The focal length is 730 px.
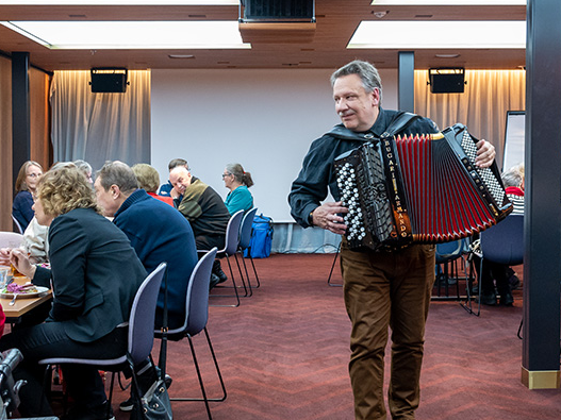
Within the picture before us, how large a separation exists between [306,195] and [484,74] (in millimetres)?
9549

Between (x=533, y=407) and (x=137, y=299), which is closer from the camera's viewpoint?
(x=137, y=299)

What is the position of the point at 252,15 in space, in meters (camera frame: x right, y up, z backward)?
(-0.23, 1.66, -6.26)

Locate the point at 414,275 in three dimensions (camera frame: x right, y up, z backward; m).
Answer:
(0.55, -0.27, -2.93)

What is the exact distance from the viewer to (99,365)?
2.99 meters

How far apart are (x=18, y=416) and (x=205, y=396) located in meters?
0.93

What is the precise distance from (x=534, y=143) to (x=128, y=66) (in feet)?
26.4

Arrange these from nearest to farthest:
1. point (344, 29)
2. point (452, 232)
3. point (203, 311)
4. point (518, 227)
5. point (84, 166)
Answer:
point (452, 232)
point (203, 311)
point (84, 166)
point (518, 227)
point (344, 29)

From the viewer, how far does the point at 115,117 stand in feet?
38.9

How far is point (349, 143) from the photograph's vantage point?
116 inches

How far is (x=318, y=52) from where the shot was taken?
9656 millimetres

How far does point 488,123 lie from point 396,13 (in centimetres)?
524

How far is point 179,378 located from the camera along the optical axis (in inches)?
173

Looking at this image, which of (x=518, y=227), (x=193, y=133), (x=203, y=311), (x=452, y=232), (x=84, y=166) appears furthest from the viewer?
(x=193, y=133)

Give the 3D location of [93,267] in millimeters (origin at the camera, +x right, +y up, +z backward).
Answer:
(-764, -237, -3032)

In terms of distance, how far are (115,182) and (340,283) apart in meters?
4.73

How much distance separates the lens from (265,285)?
8.08 meters

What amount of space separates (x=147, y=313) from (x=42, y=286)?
2.27ft

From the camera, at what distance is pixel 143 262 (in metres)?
3.72

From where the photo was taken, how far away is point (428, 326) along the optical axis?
5.68m

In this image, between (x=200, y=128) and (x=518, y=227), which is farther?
(x=200, y=128)

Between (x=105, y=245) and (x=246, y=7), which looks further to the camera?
(x=246, y=7)

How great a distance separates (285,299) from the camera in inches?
282
